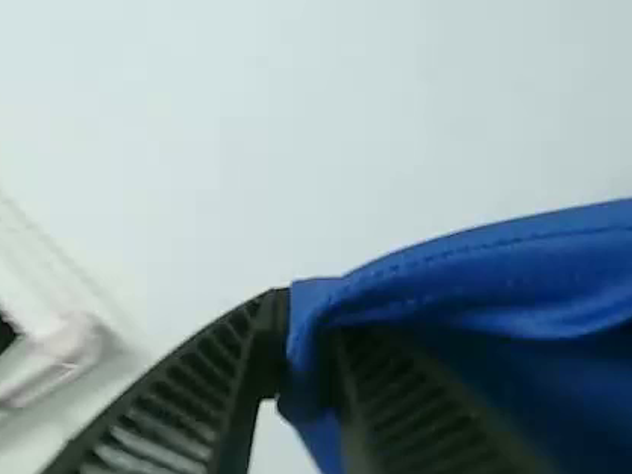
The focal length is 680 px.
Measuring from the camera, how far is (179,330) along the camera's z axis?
591mm

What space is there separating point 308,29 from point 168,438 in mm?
463

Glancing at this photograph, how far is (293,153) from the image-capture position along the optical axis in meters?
0.55

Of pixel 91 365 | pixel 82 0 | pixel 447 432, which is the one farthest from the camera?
pixel 91 365

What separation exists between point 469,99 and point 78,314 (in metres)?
0.35

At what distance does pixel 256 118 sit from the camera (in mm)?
535

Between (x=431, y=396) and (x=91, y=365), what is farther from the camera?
(x=91, y=365)

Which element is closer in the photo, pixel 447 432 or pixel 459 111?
pixel 447 432

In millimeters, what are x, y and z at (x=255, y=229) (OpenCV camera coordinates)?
(-50, -6, 564)

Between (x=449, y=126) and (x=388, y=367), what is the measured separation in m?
0.46

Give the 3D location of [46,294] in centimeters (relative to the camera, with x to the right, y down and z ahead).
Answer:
(-20.8, 4.4, 54.0)

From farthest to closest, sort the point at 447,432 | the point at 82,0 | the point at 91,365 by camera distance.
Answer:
the point at 91,365
the point at 82,0
the point at 447,432

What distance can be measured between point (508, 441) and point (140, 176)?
48.8 cm

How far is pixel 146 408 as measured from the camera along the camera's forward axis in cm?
10.0

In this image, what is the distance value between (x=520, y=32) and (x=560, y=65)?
42 millimetres

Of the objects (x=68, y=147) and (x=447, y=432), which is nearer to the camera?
(x=447, y=432)

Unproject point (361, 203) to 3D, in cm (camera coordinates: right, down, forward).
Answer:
(3.7, -2.7, 56.0)

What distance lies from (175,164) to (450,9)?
0.811 ft

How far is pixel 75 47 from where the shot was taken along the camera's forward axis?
0.51m

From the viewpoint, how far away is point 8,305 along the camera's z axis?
529 mm

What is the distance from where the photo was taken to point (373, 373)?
11.1cm

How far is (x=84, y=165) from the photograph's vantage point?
1.759ft

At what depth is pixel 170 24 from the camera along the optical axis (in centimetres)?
51.1
